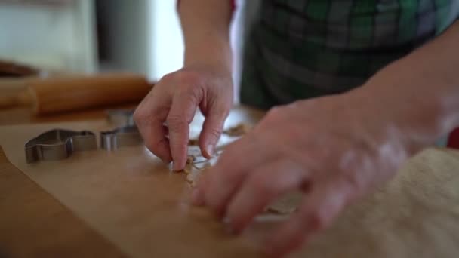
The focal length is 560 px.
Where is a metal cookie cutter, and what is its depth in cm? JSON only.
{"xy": [59, 145], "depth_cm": 53.0}
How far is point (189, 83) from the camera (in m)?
0.530
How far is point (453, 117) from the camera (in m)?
0.419
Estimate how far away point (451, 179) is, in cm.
50.9
